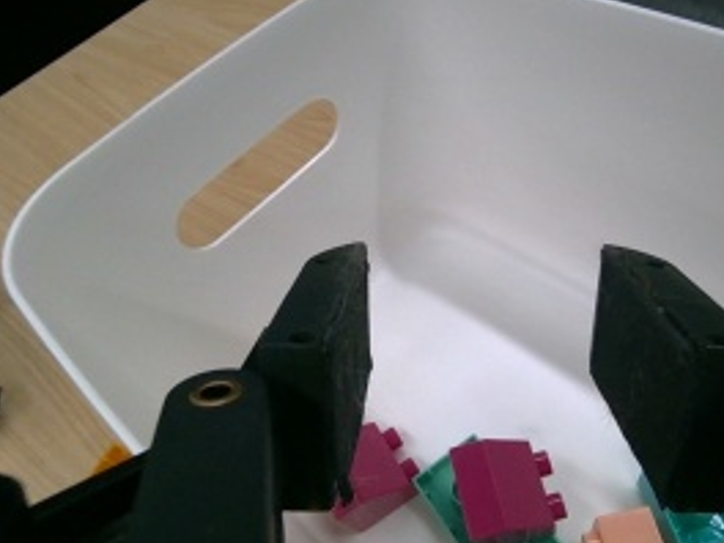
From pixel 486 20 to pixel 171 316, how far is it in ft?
0.534

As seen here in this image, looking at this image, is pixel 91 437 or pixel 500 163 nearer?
pixel 500 163

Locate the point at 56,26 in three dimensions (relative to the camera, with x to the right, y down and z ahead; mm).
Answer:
(-414, -336, 869)

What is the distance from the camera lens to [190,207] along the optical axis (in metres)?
0.394

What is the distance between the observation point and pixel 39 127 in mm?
487

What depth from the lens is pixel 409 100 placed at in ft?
0.871

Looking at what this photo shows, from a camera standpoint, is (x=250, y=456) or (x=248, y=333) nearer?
(x=250, y=456)

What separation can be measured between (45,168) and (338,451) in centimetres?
44.3

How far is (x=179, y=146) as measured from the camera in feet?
0.697

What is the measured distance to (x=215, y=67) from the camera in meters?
0.209

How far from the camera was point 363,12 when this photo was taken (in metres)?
0.233

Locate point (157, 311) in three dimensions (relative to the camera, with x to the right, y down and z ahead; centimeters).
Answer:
(-7.4, 1.5, 23.0)

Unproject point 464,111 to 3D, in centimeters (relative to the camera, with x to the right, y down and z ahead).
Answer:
(4.6, -7.1, 25.9)

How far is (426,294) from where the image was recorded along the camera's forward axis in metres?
0.306

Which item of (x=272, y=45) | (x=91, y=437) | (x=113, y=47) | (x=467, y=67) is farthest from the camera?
(x=113, y=47)

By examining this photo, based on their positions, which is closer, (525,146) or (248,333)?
(525,146)

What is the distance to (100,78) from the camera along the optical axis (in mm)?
512

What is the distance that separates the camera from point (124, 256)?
0.696 ft

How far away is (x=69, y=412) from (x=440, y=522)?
199 mm

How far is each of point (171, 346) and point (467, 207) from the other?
0.157 metres

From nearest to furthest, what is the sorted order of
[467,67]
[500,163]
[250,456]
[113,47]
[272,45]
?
[250,456]
[272,45]
[467,67]
[500,163]
[113,47]

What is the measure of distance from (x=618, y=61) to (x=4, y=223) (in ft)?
1.317

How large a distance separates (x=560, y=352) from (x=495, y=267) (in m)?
0.057
